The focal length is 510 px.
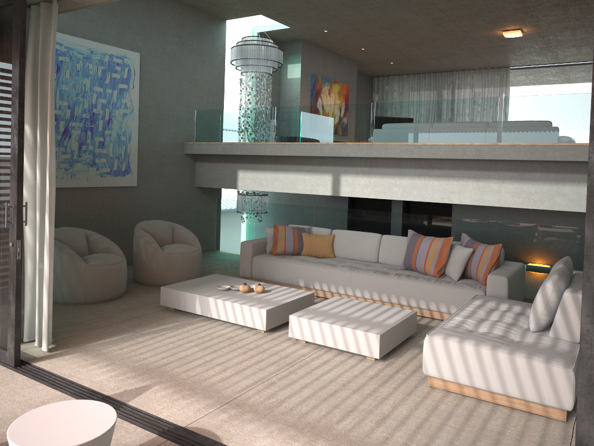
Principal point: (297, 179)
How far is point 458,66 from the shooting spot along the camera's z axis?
13146 millimetres

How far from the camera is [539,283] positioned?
6.54 meters

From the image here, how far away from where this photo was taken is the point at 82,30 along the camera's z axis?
710 centimetres

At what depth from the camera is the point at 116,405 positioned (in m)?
3.42

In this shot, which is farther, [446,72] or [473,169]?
[446,72]

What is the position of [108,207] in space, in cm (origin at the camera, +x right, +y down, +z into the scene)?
(-279, 41, 757)

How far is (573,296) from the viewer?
3.80 m

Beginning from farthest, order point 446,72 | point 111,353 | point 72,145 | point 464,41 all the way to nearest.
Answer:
point 446,72 > point 464,41 > point 72,145 > point 111,353

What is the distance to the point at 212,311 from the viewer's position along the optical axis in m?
5.23

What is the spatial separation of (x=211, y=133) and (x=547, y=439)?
22.2ft

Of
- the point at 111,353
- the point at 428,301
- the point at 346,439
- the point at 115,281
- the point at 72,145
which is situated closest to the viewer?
the point at 346,439

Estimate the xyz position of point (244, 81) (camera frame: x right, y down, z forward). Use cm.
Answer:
(-99, -186, 963)

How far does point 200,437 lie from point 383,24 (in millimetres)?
8127

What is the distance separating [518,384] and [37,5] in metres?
4.80

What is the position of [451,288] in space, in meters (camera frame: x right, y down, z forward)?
(1.64, 1.15, 5.44)

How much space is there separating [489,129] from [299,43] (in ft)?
18.5

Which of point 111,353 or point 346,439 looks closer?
point 346,439

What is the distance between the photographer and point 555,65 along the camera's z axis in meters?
12.6

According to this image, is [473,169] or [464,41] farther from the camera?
[464,41]

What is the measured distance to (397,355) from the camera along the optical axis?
447cm

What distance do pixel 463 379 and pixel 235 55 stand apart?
7293mm

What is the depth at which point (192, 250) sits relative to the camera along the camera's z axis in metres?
6.95

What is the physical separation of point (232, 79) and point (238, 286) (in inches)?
212
